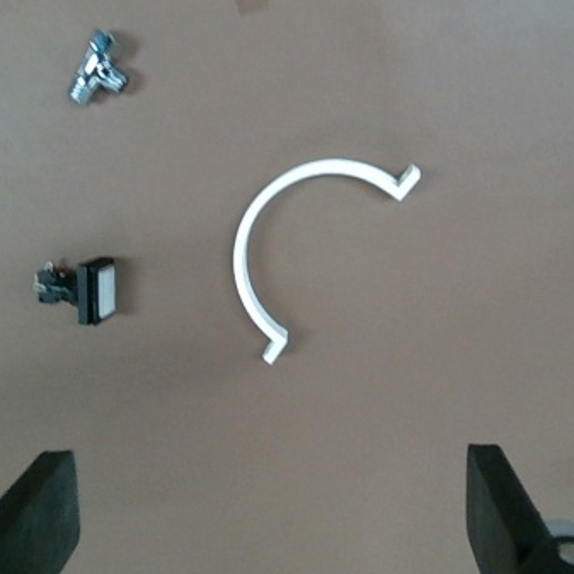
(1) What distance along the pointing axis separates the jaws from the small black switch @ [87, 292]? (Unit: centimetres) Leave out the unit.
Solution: 35.1
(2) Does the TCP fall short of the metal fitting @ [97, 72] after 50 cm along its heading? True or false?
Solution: false
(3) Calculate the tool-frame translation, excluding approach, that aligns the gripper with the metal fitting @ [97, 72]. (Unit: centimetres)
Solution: 15.9 left, 13.9 up
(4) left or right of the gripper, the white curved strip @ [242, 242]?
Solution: left
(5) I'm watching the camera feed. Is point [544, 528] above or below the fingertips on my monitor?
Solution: below
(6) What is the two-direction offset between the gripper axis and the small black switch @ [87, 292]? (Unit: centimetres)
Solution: 17.0 left, 3.2 down
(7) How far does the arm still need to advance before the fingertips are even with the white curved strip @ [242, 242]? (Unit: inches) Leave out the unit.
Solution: 14.4
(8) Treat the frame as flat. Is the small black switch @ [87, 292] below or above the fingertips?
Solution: above
